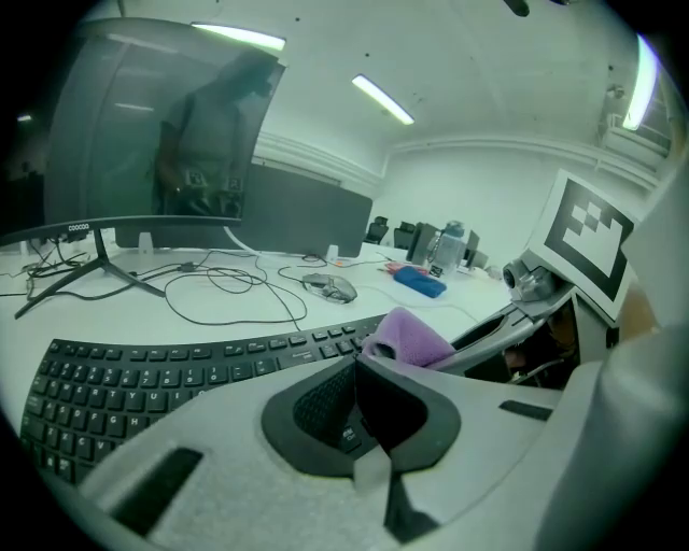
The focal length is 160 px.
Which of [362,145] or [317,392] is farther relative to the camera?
[362,145]

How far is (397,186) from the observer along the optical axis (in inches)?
127.73

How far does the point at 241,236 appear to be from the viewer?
0.398 metres

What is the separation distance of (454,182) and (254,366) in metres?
3.389

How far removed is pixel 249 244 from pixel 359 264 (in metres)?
0.389

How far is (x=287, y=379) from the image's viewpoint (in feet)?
0.230

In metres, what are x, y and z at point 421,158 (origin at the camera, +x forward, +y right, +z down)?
(2.757, 1.446, -2.393)

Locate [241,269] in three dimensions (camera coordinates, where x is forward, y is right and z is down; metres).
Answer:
(0.328, -0.246, -0.014)

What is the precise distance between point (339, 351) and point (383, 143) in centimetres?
437.4

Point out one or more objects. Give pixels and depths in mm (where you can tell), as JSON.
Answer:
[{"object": "cloth", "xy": [409, 336], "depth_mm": 125}, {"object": "keyboard", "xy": [163, 372]}]

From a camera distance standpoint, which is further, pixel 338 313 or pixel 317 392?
pixel 338 313

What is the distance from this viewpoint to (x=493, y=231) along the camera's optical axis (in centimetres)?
197.3

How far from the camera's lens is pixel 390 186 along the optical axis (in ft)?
11.116

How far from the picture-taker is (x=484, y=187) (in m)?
1.981

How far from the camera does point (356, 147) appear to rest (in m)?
2.932

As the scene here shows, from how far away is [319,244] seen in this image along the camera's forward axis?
0.539m

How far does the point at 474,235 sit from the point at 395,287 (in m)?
1.927

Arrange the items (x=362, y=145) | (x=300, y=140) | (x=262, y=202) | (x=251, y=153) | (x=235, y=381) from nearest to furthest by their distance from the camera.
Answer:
(x=235, y=381), (x=251, y=153), (x=262, y=202), (x=300, y=140), (x=362, y=145)
